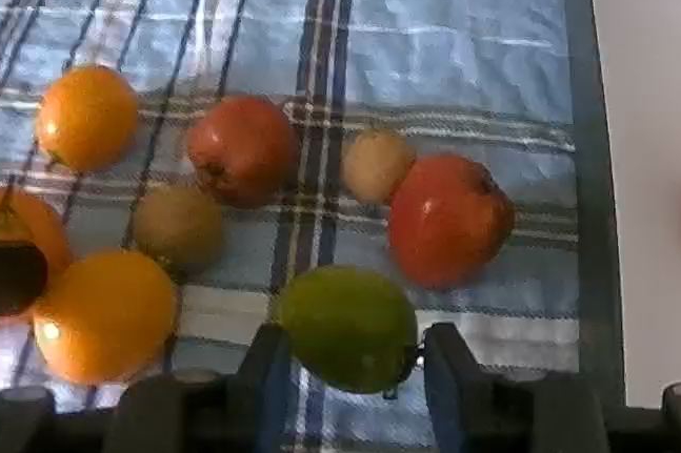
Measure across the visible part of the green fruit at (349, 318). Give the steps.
True size ≈ 2.4 cm
Edges: (327, 384), (366, 269)
Apparent size = sqrt((366 - 327)^2 + (384 - 269)^2) = 121 px
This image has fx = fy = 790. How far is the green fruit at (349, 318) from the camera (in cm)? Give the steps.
Distance = focal length * true size / apparent size = 790 * 2.4 / 121 = 15.7 cm
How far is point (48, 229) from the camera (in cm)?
19.8
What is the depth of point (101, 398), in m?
0.189
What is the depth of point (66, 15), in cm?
29.5
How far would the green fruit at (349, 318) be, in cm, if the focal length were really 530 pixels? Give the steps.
Distance = focal length * true size / apparent size = 530 * 2.4 / 121 = 10.5 cm
